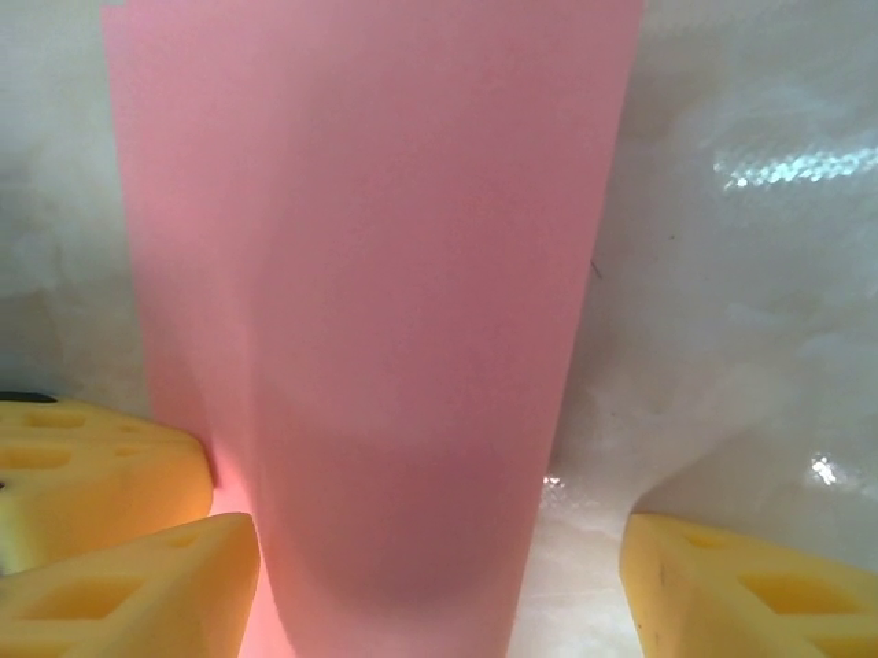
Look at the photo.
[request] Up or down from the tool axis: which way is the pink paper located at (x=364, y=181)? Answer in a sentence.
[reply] You'd move up.
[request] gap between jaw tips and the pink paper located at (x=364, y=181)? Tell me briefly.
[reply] Approximately 6.1 cm.
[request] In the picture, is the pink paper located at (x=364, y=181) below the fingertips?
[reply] No.
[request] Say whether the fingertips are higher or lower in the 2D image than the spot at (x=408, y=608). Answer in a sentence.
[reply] The fingertips are higher in the 2D image.
